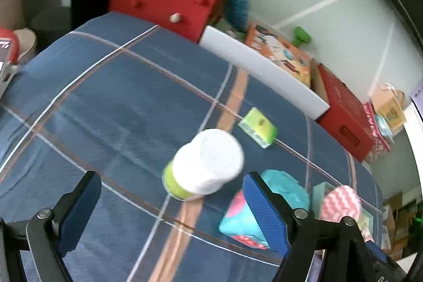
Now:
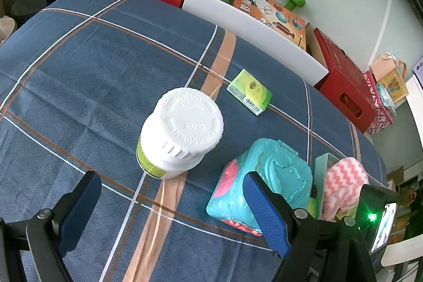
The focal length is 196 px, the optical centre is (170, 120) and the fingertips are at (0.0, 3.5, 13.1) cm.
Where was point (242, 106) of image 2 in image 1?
[251, 141]
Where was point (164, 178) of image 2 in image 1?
[186, 200]
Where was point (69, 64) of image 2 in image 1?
[101, 92]
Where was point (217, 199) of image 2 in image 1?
[229, 219]
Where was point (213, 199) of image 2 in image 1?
[226, 219]
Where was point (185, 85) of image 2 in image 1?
[204, 119]
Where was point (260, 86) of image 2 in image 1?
[268, 122]
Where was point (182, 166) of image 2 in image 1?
[206, 189]
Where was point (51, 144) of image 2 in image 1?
[86, 165]
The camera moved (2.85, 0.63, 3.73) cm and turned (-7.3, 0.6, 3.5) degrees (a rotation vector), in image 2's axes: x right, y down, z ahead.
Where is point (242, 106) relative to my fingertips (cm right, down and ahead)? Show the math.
Same point in image 1: (251, 141)
Lens distortion: small
Corrected for the turn = (251, 141) rotated by (7.3, -0.6, -3.5) degrees = (249, 111)
Shift in x = 249 − 242 = 7 px, too small to triangulate
Depth ≈ 27.8 cm
Right of the camera ≈ 10.7 cm
Down from the camera ≈ -2.1 cm
From the fingertips = (right, down, depth) − fingertips = (10.7, -2.1, 27.8) − (0.0, 3.5, 13.1) = (10.7, -5.6, 14.7) cm
Between the fingers? no
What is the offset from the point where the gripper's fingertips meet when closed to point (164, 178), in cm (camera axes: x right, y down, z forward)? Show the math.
Same point in image 1: (186, 200)
Lens distortion: too large to triangulate
Depth ≈ 19.8 cm
Right of the camera ≈ -0.7 cm
Down from the camera ≈ 6.1 cm
From the fingertips = (right, down, depth) − fingertips = (-0.7, 6.1, 19.8) − (0.0, 3.5, 13.1) = (-0.7, 2.6, 6.7) cm
Between the fingers? no
